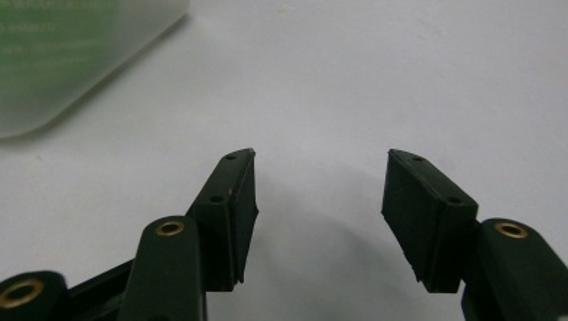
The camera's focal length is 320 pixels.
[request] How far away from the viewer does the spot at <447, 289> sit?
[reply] I'd estimate 2.9 inches.
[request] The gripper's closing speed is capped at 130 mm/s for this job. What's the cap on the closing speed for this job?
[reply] 130 mm/s
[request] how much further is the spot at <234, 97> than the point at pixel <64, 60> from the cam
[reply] Depth difference is 1.2 inches.
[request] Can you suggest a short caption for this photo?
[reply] Open black gripper over a pale surface
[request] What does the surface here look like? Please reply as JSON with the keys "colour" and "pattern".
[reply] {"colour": "white or pale grey", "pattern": "plain"}
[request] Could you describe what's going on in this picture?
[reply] A black two-fingered gripper reaches in from the bottom of the view, its jaws open with nothing between them. In the upper left corner, part of a translucent whitish object with a green area and faint lettering rests on a plain pale surface.
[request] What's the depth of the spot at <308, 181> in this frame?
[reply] It's 5.1 inches away.
